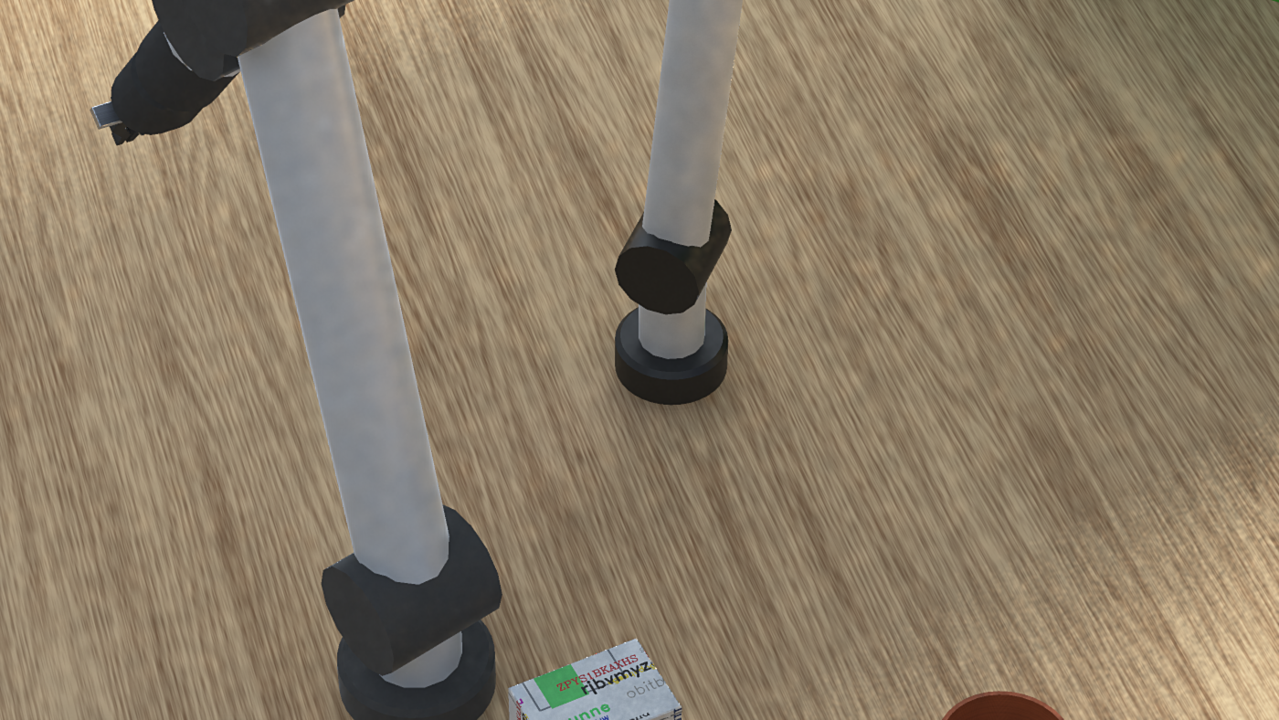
At what distance from the camera does the surface at 572,693 appear? Round it. Tell me briefly.
Close to 2.0 meters.
At what distance from the camera does the surface at 335,199 appear? Round it. Tell me briefly.
Close to 1.9 meters.
At what distance from the camera does the surface at 476,326 appear? Round it. Tell me briefly.
Close to 2.4 meters.
At what distance from the camera does the surface at 1131,719 appear? Round it. Tell me briefly.
Close to 2.2 meters.
At what distance from the camera does the surface at 981,596 appear? Round it. Tell me briefly.
Close to 2.2 meters.
At what distance from the camera does the surface at 1253,423 appear? Round it. Tell me briefly.
Close to 2.4 meters.
How distant is the surface at 1253,423 from the surface at 1131,719? Round it. Tell me briefly.
That's roughly 0.3 meters.
